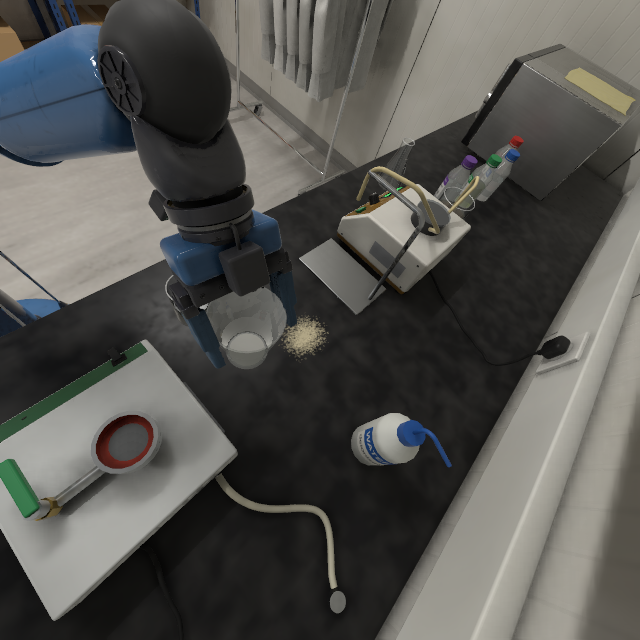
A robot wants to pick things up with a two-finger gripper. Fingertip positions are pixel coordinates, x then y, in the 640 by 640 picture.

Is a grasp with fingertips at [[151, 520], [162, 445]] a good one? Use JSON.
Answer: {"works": false, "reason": "finger_hits_object"}

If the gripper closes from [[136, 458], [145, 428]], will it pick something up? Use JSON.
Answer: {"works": false, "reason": "too_narrow"}

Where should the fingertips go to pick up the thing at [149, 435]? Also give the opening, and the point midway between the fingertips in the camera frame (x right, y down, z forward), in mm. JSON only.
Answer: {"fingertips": [[116, 480], [154, 410]], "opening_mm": 90, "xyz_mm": [-247, 166, 390]}

